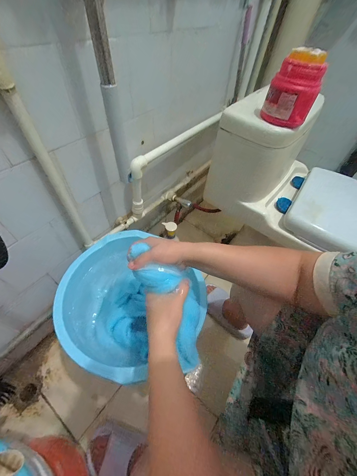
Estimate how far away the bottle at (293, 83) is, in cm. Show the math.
Endpoints: (309, 47), (280, 127)
Actual span ≈ 18.3 cm
Apparent span = √((309 − 280)² + (127 − 47)²) = 85 px
Focal length ≈ 200 px
Distance = focal length × actual span ÷ apparent span = 200 × 18.3 ÷ 85 = 43.1 cm
